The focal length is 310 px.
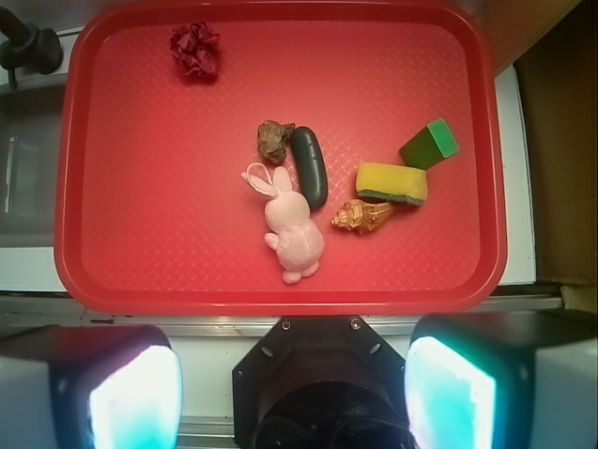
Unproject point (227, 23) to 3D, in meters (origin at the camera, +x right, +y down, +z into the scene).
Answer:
(-0.071, -0.201, 0.300)

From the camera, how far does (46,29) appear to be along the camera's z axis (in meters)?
0.282

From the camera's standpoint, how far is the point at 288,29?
302 mm

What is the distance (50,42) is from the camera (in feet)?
0.935

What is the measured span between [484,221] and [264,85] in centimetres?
24.4

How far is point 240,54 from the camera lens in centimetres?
29.8

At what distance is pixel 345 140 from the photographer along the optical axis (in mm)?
293

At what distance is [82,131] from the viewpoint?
28.1cm

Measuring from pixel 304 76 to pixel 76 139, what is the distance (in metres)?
0.228

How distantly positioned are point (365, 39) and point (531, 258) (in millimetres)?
273

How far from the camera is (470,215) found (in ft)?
0.957

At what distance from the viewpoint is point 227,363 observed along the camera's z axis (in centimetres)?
28.2

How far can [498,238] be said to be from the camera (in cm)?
27.6

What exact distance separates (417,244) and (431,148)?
0.088 meters

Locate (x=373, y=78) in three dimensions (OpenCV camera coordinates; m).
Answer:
(0.072, -0.142, 0.301)

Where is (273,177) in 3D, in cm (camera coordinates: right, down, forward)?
(-2.1, -3.9, 25.6)

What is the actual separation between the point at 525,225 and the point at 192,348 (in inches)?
13.64

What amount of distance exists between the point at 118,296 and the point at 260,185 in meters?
0.165
